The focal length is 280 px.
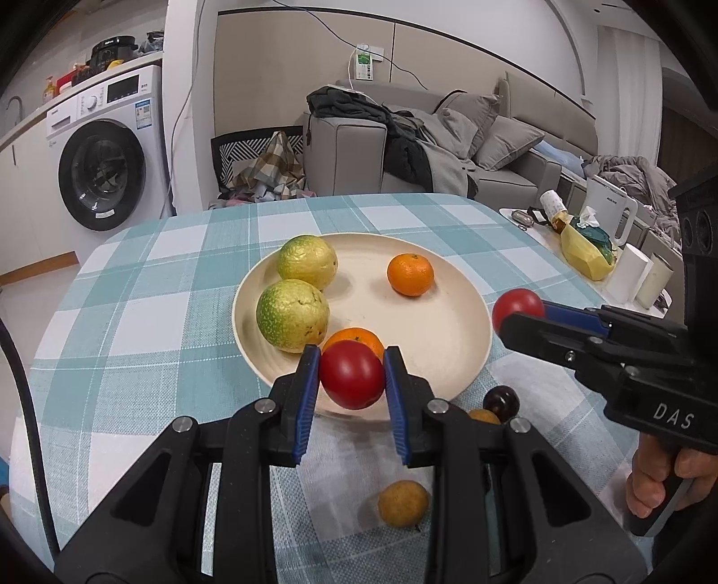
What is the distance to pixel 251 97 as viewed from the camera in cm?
131.5

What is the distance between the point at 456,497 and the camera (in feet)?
0.135

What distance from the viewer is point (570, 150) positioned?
6.930 feet

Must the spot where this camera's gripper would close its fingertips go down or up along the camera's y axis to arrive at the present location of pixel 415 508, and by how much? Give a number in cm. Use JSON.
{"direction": "down", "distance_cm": 8.9}

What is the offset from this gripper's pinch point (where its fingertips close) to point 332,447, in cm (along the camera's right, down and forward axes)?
(-1.3, 7.7, 3.2)

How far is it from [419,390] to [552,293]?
34.6cm

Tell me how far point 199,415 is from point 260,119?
1728mm

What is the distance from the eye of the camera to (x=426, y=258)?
0.275 metres

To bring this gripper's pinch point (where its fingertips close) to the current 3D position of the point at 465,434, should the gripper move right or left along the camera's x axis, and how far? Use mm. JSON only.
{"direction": "right", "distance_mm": 31}

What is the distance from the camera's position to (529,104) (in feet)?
5.593

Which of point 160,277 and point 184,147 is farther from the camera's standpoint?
point 184,147

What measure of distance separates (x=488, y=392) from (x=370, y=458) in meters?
0.100

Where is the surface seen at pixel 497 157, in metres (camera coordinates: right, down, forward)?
(0.895, -0.762, 1.392)

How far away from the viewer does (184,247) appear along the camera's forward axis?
34.1 centimetres

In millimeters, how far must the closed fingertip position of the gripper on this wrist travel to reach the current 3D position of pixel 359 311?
131

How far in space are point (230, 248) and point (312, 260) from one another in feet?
0.607

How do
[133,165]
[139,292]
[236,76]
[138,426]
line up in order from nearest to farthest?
1. [138,426]
2. [139,292]
3. [133,165]
4. [236,76]

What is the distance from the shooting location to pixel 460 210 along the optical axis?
0.513 metres

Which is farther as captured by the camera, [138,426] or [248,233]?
[248,233]

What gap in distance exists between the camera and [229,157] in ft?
5.039

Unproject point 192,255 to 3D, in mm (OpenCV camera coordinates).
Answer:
(-215, -35, 327)

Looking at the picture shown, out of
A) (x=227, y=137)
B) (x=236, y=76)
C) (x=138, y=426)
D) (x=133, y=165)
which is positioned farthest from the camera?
(x=227, y=137)

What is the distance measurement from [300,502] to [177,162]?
127.6 cm

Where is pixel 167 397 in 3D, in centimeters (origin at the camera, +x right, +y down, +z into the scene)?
(-14.8, 9.3, 17.1)

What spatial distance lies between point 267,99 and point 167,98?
741 millimetres

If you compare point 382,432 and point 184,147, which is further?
point 184,147

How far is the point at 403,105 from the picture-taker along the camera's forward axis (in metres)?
1.492
